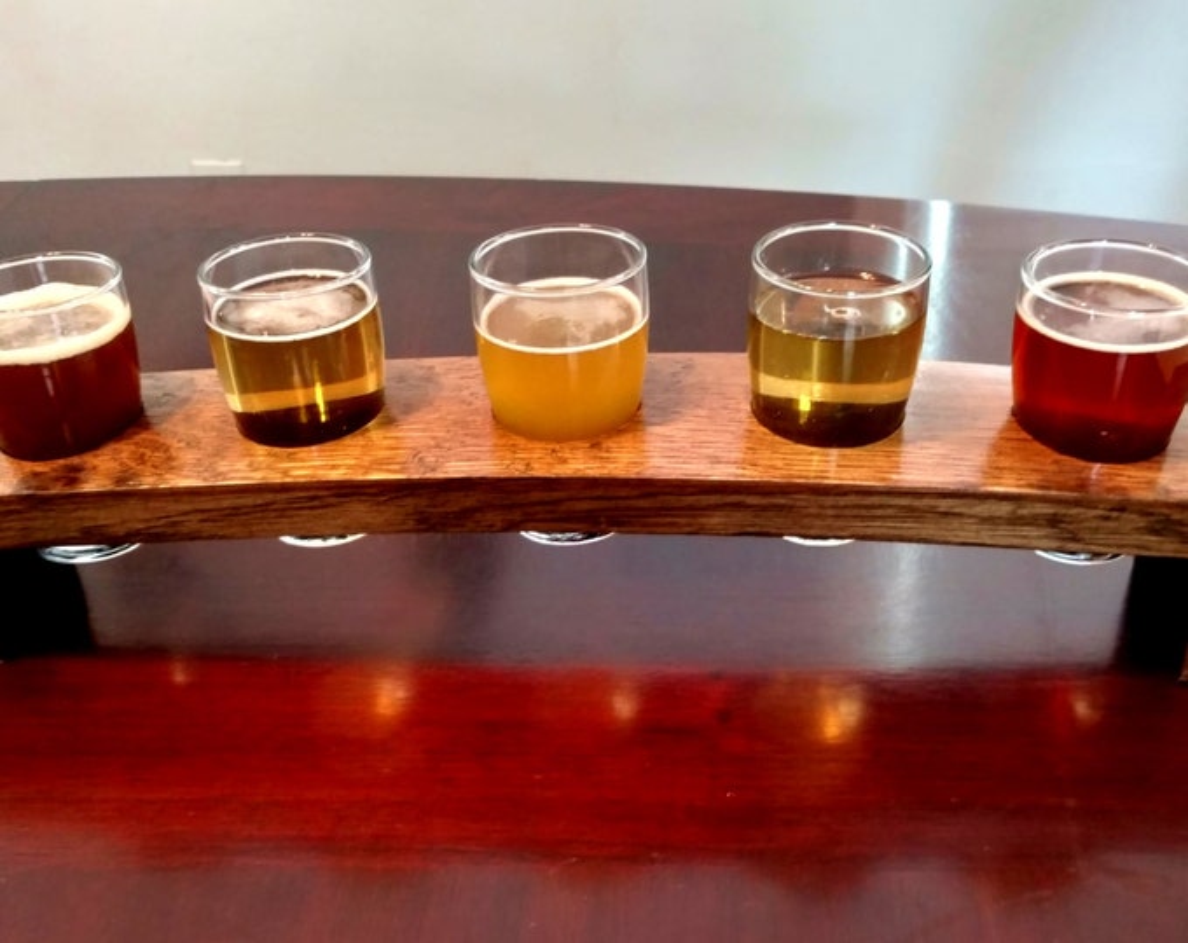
Distance from the glass rim near (566, 289) to the beer foam head near (561, 316) (cm)? Just the number.
=> 1.6
Quick check: width of the drinking glass near (834, 332) (cm)? Just the number.
=> 5.3
Give me the longest visible dimension of the beer foam head near (561, 316). Answer in cm. Just the number.
=> 5.0
How long is the glass rim near (566, 289), as best you can tell (cm)? Just the number.
=> 5.7
The beer foam head near (561, 316) — depth (cm)? Just the number.
=> 58.0
